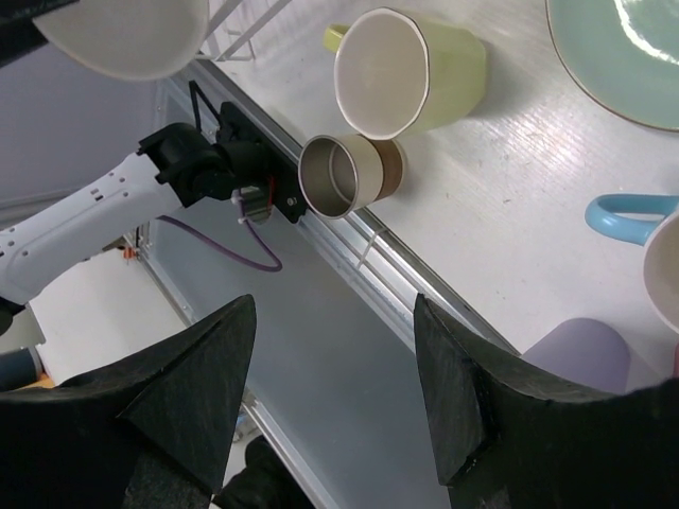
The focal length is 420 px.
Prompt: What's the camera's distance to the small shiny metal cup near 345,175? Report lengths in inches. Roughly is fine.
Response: 17in.

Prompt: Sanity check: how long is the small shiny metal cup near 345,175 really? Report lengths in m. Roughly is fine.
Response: 0.10m.

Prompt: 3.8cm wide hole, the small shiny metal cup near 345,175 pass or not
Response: No.

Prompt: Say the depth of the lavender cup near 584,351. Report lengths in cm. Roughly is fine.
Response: 29cm.

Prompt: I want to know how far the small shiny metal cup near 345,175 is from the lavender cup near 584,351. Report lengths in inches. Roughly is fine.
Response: 11in.

